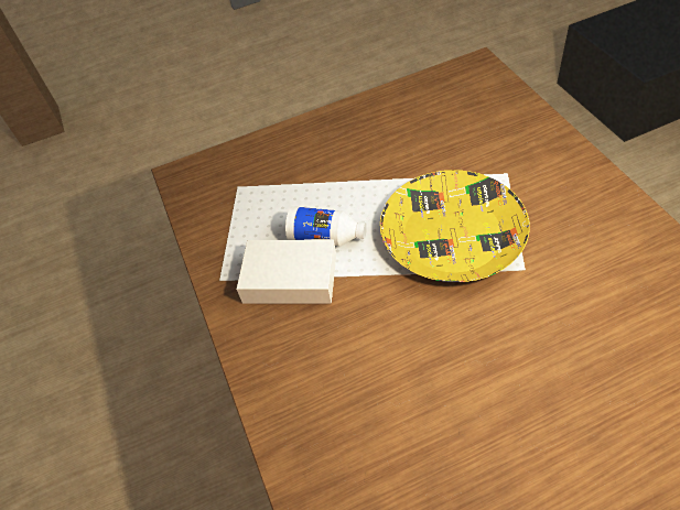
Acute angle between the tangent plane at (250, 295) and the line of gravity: 0 deg
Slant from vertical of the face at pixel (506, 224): 58 deg
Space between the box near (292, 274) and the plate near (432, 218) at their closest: 0.085 meters
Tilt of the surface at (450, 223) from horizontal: 0 deg
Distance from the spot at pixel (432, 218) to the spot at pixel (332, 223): 0.195 meters
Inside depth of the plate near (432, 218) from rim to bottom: 0.032 meters
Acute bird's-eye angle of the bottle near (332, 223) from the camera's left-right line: 13 deg
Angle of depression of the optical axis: 51 deg
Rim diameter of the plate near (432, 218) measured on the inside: 0.260 meters
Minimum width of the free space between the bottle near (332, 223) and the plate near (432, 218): 0.024 meters
